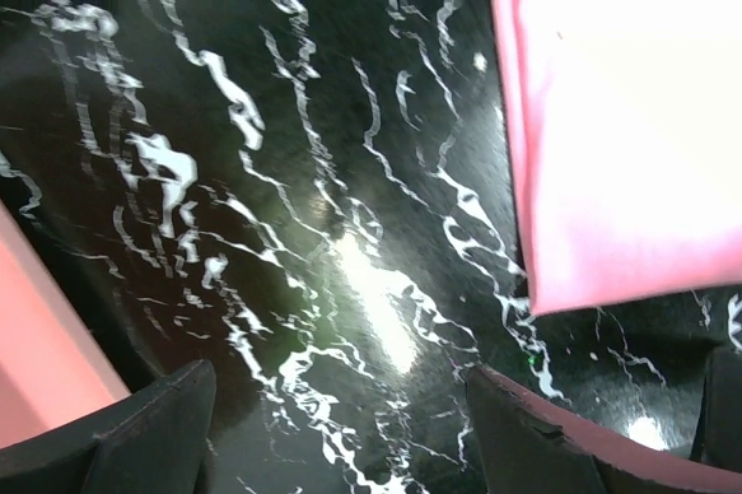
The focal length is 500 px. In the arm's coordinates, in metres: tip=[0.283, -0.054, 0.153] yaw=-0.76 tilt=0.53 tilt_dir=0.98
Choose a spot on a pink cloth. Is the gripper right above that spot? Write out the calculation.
Pink cloth: pixel (629, 94)
Going straight down, the gripper lands at: (367, 260)
Gap right in the picture ≈ 0.121 m
Gap up in the picture ≈ 0.089 m
Picture right, in the arm's axes = (cos(yaw), sin(yaw)) = (cos(-0.76), sin(-0.76)) = (0.725, -0.689)
Picture up, in the arm's axes = (-sin(yaw), cos(yaw)) = (0.689, 0.725)
Move = gap right × picture right + gap up × picture up = 0.121 × (0.725, -0.689) + 0.089 × (0.689, 0.725) = (0.149, -0.019) m
Target = tip + move = (0.283, -0.054) + (0.149, -0.019) = (0.432, -0.073) m
Distance to move = √(0.149² + (-0.019)²) = 0.150 m
Lined up (within 0.02 m)? 0.150 ≥ 0.02, so no
